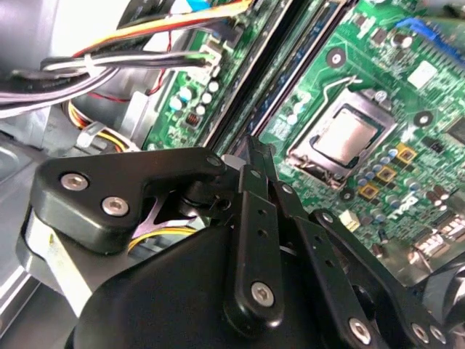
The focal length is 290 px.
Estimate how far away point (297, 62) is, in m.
0.167
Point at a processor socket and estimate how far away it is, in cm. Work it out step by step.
Position in the image: (338, 139)
Edges: (308, 172), (373, 101)
Span in the image = sqrt((373 - 308)^2 + (172 - 101)^2) = 96 px
Physical span: about 6.5 cm
Distance = focal length * physical span / span in the image = 290 * 6.5 / 96 = 19.6 cm
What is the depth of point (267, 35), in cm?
15.3
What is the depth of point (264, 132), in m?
0.204
